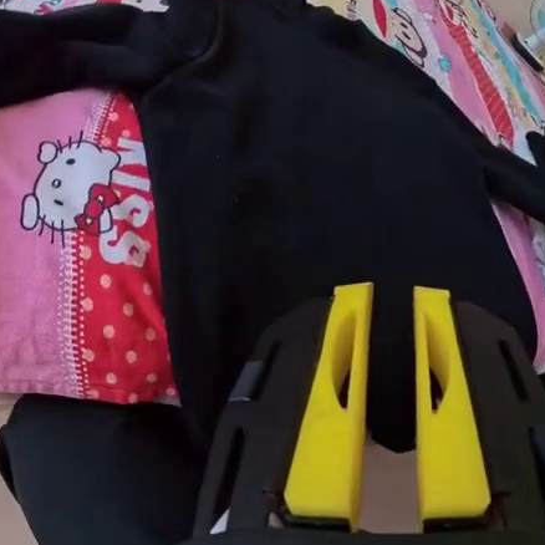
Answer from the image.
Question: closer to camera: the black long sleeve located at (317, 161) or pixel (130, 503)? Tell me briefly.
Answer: It's pixel (130, 503).

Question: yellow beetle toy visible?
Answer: no

